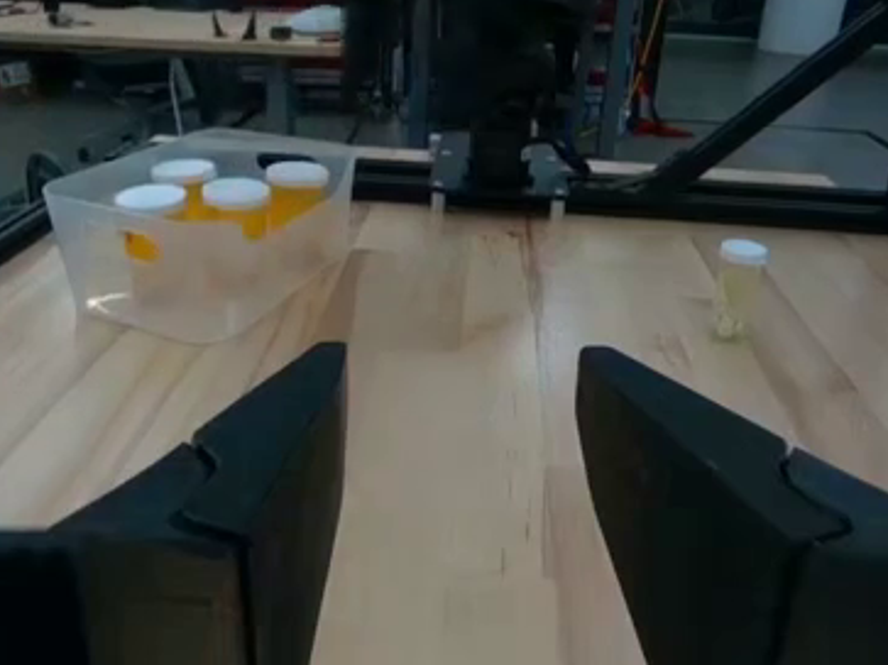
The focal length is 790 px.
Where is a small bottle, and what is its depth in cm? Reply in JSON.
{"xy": [744, 255], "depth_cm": 48.8}
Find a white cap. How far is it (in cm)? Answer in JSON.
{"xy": [238, 194], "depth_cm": 52.8}
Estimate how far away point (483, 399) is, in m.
0.438
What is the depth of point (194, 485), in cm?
6.7
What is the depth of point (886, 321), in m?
0.542
